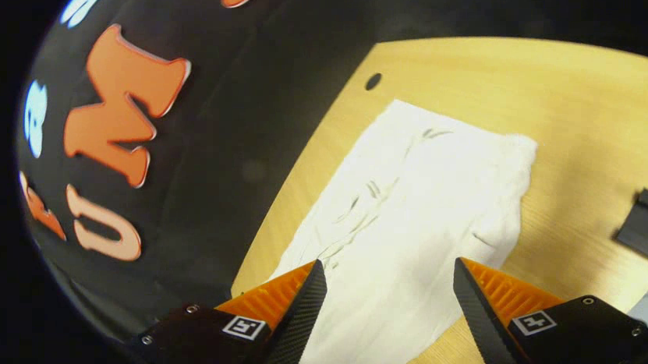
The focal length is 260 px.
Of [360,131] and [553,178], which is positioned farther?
[360,131]

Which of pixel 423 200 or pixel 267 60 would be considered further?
pixel 267 60

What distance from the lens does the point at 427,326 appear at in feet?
0.726

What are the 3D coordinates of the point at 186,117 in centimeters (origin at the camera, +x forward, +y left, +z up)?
(49.3, 32.3, 15.1)

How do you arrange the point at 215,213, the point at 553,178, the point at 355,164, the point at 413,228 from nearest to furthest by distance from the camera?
the point at 553,178 → the point at 413,228 → the point at 355,164 → the point at 215,213

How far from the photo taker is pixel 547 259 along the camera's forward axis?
0.497 feet

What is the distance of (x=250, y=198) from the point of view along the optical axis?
707 millimetres

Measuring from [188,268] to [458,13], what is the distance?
1196mm

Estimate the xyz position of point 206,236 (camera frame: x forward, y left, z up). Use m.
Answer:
(0.697, 0.370, -0.193)

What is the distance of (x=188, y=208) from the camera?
619 mm

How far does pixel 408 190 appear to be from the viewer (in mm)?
321

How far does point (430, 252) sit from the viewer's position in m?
0.259

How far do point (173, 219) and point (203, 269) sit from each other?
0.799 feet

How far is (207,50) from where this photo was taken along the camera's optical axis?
42.7 centimetres

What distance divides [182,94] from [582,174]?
2.230 ft

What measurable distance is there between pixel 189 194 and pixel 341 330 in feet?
1.677

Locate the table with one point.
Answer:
(584, 104)

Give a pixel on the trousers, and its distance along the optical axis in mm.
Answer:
(405,222), 306 mm

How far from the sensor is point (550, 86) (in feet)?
0.639
